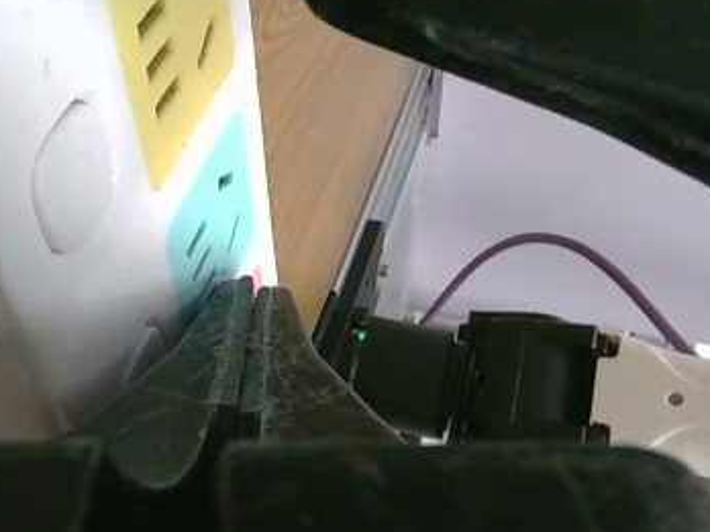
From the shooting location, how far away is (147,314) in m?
0.11

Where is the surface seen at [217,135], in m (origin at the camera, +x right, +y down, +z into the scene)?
(-0.022, -0.021, 0.128)

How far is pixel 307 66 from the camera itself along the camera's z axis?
0.972 feet

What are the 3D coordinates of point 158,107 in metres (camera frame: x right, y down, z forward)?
(-0.026, -0.021, 0.104)

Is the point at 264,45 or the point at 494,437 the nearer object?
the point at 264,45

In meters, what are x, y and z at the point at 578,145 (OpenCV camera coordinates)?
(0.193, -0.106, 0.706)

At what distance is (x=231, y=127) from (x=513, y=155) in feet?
2.04

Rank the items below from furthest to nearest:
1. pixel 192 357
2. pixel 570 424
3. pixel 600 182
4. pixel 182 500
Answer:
pixel 600 182 > pixel 570 424 > pixel 192 357 > pixel 182 500

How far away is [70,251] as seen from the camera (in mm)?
89

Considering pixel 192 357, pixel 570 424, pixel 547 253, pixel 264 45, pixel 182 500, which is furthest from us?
pixel 547 253

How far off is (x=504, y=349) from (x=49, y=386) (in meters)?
0.35

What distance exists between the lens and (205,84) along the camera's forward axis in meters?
0.12

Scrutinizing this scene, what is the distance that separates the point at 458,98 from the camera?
27.54 inches

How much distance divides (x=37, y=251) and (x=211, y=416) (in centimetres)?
2.6

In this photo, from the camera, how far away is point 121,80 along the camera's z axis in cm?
9.3

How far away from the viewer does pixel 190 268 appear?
0.418ft

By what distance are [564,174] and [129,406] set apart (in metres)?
0.68

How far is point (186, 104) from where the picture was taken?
0.11 meters

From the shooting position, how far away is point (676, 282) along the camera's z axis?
0.79m

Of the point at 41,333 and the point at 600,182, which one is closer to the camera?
the point at 41,333

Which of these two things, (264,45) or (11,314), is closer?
(11,314)

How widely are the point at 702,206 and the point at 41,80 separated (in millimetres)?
724

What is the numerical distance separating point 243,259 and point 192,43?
0.05 metres
